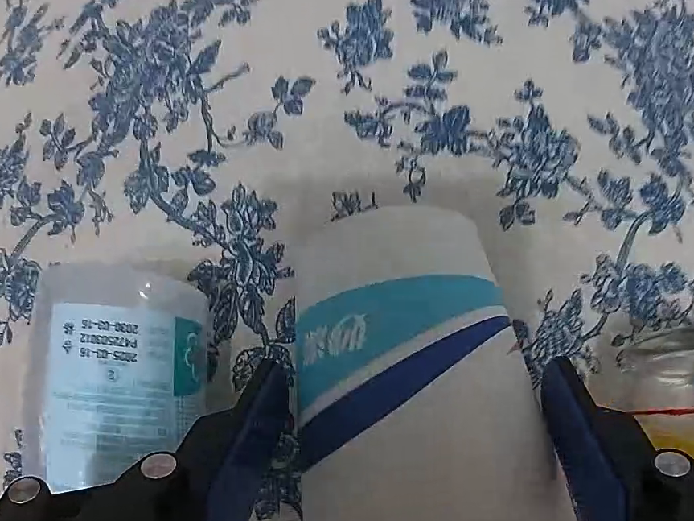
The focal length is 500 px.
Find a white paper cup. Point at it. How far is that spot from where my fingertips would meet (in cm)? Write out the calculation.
Where the fingertips would meet: pixel (415, 370), depth: about 13.1 cm
White paper cup: pixel (432, 484), depth: about 8.4 cm
Forward = object depth - fingertip depth = 8.4 - 13.1 = -4.7 cm
Right of the fingertips: about 0.3 cm
Down from the fingertips: about 1.0 cm
Total distance = sqrt(forward^2 + right^2 + down^2) = sqrt((-4.7)^2 + 0.3^2 + 1.0^2) = 4.8 cm
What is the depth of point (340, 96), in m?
0.18
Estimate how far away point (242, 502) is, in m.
0.08
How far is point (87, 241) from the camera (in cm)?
16.0
